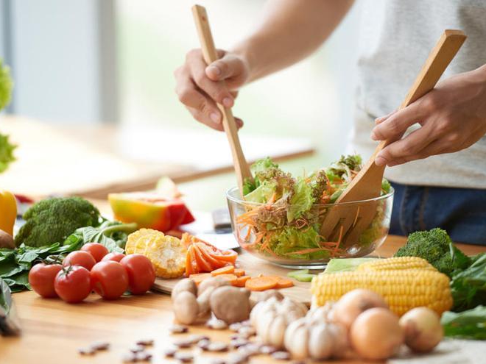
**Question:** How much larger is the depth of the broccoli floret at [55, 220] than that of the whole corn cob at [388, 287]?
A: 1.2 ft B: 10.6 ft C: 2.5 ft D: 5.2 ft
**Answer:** A

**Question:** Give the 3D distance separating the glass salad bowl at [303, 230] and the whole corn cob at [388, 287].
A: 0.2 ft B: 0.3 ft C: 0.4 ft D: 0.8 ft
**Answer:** D

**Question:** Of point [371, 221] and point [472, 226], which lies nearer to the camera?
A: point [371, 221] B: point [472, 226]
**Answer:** A

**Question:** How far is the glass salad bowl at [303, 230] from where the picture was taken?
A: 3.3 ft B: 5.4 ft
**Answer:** B

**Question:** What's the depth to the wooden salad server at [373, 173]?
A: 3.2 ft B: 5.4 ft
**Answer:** B

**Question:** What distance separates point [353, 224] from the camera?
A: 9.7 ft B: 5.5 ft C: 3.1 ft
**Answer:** B

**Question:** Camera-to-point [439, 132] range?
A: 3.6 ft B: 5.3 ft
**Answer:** B

